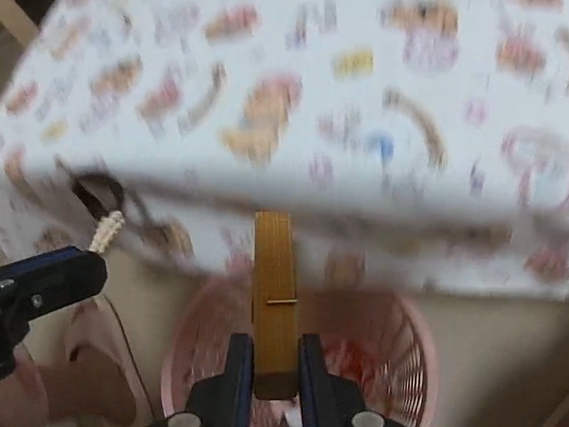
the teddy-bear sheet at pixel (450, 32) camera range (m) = 0.151
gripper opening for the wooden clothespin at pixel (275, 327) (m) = 0.014
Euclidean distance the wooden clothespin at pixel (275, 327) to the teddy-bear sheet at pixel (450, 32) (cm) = 14.6
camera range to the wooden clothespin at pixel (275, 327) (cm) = 12.3
